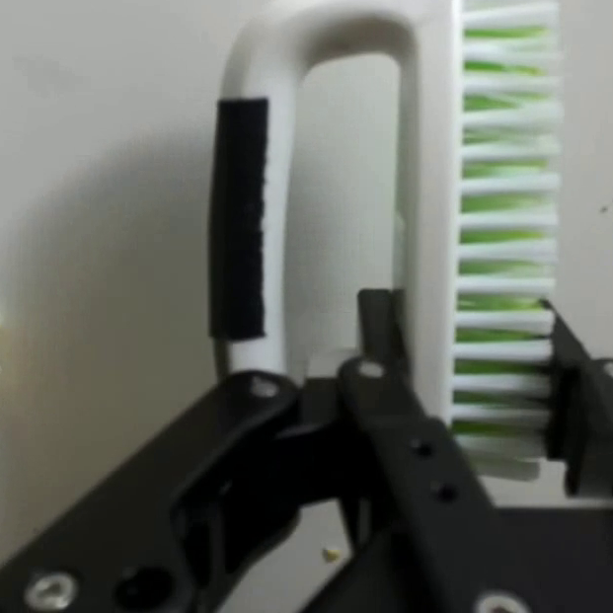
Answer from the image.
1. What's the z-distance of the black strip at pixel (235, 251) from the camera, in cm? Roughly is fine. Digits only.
14
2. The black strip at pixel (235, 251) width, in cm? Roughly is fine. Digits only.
1
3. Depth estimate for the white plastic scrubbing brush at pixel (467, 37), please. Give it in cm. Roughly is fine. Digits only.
13
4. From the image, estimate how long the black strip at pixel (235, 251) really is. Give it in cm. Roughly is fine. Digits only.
5
